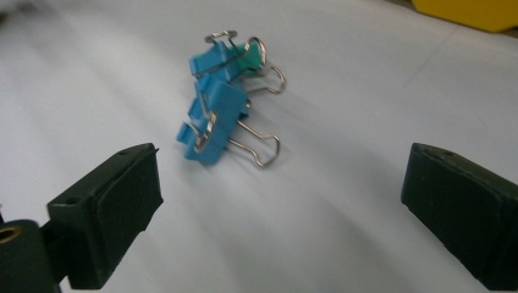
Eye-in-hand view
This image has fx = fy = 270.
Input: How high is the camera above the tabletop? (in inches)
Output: 4.8 inches
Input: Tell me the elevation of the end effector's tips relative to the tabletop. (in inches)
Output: 1.0 inches
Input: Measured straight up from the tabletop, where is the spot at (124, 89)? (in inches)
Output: 0.0 inches
